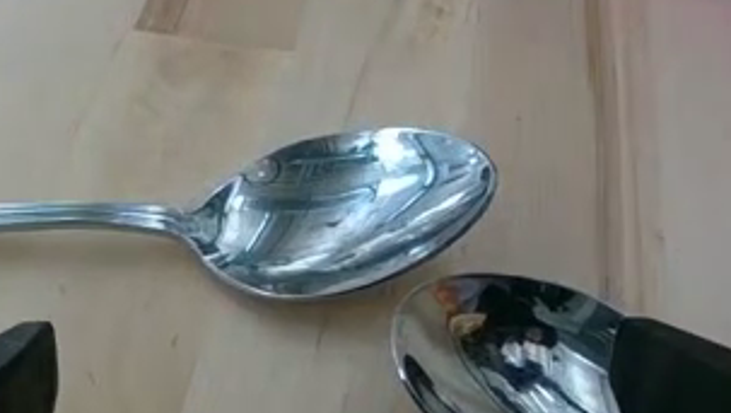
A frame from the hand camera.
Work out whether the point at 66,409 or the point at 686,406 is the more distant one.
The point at 66,409

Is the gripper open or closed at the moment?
It looks open.

Find the distance between the spoons at pixel 329,213 and the camera. Round it.
15 cm

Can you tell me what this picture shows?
Two shiny metal spoons lie near each other on a light wooden surface, with black shapes at the lower left and right edges.

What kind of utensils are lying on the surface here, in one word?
Spoons

